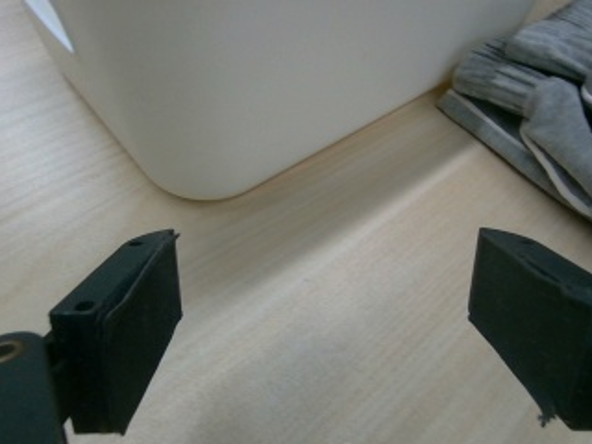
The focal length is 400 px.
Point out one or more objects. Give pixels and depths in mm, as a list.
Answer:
- garment [587,111]: 180 mm

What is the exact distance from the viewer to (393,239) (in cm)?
17.1

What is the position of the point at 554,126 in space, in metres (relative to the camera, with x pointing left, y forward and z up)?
(-0.116, 0.179, 0.043)

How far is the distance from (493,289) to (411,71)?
0.137m

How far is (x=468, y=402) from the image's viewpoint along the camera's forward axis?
0.433 ft

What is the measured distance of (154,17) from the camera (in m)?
0.103

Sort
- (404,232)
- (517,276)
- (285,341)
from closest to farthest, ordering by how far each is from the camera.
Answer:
(517,276)
(285,341)
(404,232)

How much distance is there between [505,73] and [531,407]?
0.494ft

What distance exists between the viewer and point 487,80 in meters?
0.200

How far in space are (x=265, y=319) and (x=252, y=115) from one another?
74mm

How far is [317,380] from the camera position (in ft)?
0.440

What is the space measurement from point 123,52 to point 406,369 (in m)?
0.134

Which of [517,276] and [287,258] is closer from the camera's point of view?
[517,276]

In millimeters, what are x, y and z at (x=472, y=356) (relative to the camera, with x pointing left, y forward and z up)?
(-62, 142, -47)

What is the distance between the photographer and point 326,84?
0.508 ft

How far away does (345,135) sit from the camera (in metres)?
0.197

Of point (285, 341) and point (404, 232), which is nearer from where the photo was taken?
point (285, 341)

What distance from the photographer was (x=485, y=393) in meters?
0.134
